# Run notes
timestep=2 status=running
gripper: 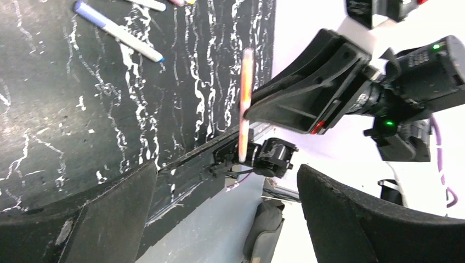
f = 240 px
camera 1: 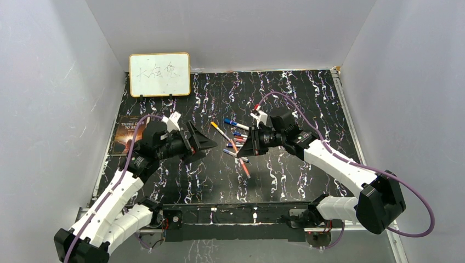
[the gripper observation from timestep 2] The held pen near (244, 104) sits 23.9 centimeters from the camera.
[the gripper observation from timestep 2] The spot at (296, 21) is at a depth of 70.4 centimeters.
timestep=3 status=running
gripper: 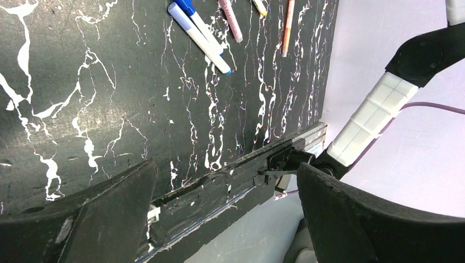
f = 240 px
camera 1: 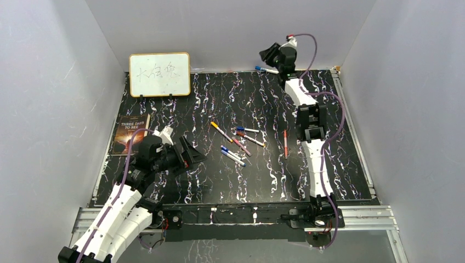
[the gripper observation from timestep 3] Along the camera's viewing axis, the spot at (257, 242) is 58.0 centimeters out.
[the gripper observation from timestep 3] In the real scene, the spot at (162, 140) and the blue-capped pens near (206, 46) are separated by 13.1 centimeters, point to point.
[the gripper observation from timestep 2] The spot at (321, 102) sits 24.8 centimeters from the camera.
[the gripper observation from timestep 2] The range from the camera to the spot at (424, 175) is 35.0 centimeters.
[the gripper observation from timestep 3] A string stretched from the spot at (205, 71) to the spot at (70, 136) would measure 17.8 centimeters.
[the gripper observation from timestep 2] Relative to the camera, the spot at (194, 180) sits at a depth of 48.4 centimeters.
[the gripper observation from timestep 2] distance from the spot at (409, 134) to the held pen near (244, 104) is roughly 21.6 centimeters
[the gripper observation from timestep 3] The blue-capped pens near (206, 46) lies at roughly 30.1 centimeters from the camera.
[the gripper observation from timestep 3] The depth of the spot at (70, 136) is 20.7 centimeters.
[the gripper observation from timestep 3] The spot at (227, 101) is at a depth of 36.8 centimeters.
